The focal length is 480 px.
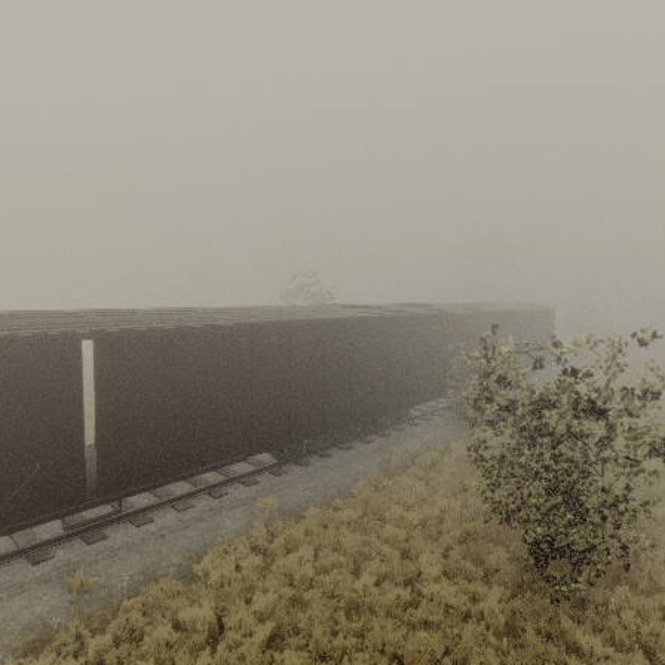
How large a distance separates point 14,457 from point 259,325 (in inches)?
230

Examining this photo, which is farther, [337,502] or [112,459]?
[337,502]

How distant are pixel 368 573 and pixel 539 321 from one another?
21211 millimetres

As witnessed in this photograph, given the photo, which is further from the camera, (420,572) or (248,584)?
(420,572)

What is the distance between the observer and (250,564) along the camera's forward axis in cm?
1063

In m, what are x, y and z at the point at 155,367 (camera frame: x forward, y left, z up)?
(10.90, 3.90, -0.79)

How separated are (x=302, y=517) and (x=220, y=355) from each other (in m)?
4.89

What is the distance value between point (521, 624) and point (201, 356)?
8801 mm

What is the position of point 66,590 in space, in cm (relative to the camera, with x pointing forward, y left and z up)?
(958, 509, -497)

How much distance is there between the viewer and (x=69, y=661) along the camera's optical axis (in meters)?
7.91

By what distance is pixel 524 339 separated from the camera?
25913mm

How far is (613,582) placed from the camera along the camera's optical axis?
997cm

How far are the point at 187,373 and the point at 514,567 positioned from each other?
336 inches

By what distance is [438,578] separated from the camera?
10.4 m

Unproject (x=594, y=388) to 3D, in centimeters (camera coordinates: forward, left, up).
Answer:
(915, -527, -113)

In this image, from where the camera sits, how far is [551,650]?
8212mm

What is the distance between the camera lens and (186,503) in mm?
12651

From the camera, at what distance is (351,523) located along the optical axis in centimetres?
1247

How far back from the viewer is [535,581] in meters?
10.1

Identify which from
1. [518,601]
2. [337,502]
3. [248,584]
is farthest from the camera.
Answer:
[337,502]

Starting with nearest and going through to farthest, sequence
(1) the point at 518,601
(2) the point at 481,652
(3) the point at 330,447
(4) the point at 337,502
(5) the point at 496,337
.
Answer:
(2) the point at 481,652 → (1) the point at 518,601 → (4) the point at 337,502 → (3) the point at 330,447 → (5) the point at 496,337

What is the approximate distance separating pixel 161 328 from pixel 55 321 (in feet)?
6.40
